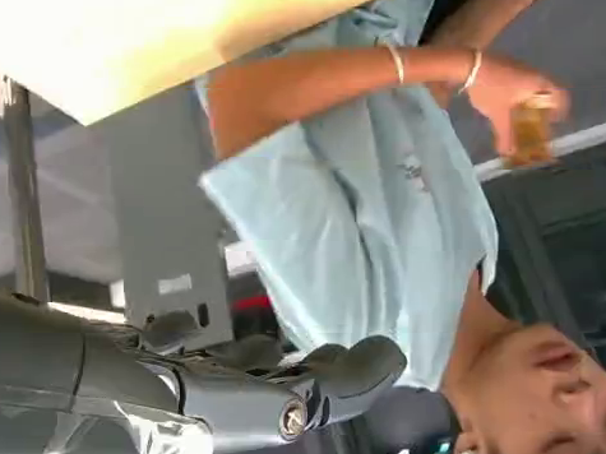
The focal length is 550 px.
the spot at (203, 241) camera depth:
42.7 inches
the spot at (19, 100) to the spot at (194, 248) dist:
32.8 inches
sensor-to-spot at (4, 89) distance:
59.7 inches
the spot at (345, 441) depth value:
116.7 inches
